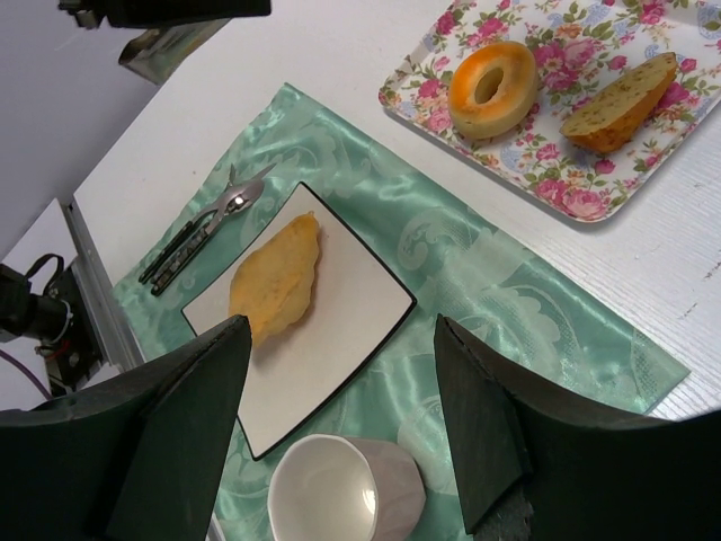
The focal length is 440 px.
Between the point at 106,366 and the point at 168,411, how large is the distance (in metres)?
0.60

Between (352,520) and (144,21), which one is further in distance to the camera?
(352,520)

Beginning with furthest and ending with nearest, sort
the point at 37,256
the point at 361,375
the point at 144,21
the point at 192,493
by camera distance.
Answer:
1. the point at 37,256
2. the point at 361,375
3. the point at 144,21
4. the point at 192,493

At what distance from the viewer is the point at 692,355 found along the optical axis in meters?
0.30

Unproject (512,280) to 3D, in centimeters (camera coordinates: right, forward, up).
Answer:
(12.7, 37.2, -0.2)

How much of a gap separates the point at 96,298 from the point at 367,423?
49.5cm

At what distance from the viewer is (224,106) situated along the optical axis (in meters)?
0.67

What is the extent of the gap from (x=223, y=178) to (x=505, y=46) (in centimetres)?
38.4

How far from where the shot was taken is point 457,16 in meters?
0.50

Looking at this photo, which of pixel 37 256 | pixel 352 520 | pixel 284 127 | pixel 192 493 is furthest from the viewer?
pixel 37 256

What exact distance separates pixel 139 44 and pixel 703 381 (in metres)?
0.43

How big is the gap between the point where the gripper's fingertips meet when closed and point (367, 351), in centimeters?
25.9

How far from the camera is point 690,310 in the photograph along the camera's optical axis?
1.028 feet

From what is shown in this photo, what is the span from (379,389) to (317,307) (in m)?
0.11

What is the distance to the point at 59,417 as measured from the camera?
0.06 m

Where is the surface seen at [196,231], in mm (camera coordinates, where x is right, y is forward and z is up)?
(-220, 590, 61)

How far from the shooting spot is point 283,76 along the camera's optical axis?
0.63 metres

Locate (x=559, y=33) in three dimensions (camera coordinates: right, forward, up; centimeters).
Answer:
(19.8, 43.6, 24.4)

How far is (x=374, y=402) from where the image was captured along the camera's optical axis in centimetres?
39.3

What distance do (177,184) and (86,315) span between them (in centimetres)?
23.6

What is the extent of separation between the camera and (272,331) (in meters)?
0.42

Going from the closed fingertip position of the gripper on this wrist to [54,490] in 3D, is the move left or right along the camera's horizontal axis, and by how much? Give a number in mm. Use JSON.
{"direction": "left", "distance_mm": 33}

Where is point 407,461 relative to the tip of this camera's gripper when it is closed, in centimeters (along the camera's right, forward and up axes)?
(4.2, 18.8, -12.5)

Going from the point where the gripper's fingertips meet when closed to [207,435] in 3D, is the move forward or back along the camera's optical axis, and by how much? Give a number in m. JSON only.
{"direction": "back", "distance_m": 0.042}

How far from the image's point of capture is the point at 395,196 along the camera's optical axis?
0.45 m

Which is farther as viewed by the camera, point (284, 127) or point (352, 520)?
point (284, 127)

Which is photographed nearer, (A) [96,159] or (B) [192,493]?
(B) [192,493]
